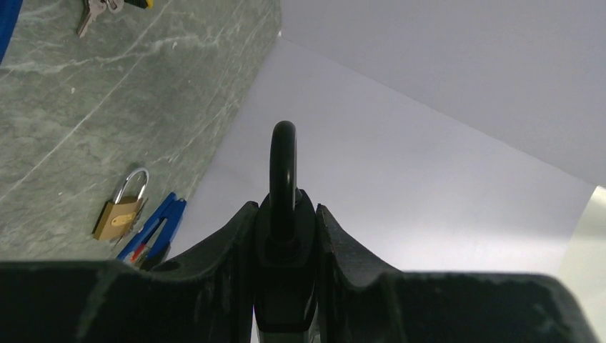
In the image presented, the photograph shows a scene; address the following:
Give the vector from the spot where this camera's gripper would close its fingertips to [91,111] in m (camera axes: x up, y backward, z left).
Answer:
(0.077, -0.142, 0.195)

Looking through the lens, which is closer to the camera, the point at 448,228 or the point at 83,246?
the point at 83,246

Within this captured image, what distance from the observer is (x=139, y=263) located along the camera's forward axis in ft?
1.698

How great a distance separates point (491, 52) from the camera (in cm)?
53.1

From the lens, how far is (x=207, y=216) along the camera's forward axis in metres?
0.740

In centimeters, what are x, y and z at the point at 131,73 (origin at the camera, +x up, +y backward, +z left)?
(10.4, -31.9, 17.8)

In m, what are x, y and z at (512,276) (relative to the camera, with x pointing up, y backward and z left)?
(-0.012, -0.034, -0.024)

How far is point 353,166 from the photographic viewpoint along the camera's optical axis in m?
0.760

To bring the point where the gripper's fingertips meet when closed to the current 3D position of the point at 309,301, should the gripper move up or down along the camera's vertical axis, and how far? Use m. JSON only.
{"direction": "down", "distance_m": 0.028}

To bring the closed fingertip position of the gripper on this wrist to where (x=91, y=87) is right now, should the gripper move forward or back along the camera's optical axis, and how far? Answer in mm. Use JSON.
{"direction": "forward", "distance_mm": 128}

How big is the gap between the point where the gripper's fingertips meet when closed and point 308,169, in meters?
0.608

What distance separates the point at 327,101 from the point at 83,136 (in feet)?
1.872

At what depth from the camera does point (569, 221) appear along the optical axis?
0.760 metres

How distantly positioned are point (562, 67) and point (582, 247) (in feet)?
1.797

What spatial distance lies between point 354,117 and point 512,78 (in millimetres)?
334

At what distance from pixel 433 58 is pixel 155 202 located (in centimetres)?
58.8

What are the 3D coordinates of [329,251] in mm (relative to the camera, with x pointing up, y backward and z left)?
(-22, -89, -8)

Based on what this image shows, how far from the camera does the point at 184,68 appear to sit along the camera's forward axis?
41.1 cm

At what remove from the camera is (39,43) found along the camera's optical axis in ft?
0.712

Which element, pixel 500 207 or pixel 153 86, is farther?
pixel 500 207

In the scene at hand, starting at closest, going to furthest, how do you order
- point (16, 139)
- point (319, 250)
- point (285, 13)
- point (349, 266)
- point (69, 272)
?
point (69, 272) < point (349, 266) < point (319, 250) < point (16, 139) < point (285, 13)

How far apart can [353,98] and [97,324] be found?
787mm

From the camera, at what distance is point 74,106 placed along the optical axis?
270 millimetres

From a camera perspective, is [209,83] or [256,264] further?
[209,83]

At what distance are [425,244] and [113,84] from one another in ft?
2.320

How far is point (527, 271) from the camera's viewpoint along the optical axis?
0.747m

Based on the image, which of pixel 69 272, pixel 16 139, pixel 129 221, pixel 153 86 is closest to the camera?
pixel 69 272
